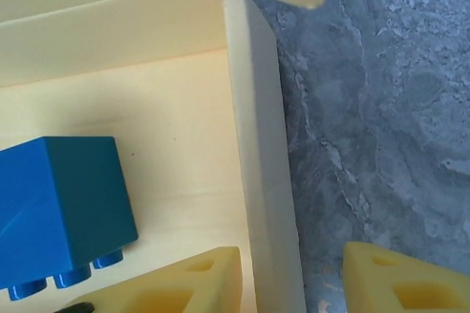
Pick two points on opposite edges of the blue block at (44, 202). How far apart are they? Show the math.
Physical span ≈ 4.2 cm
Edges: (29, 142), (65, 286)
Span in the image = √((65 − 29)² + (286 − 142)²) = 148 px
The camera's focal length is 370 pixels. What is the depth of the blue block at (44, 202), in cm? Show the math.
Depth = focal length × physical span ÷ span in the image = 370 × 4.2 ÷ 148 = 10.5 cm
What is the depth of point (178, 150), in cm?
13.1
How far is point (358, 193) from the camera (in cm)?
12.2
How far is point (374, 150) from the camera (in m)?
0.121
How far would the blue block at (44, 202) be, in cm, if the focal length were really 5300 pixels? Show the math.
Depth = focal length × physical span ÷ span in the image = 5300 × 4.2 ÷ 148 = 150.4 cm
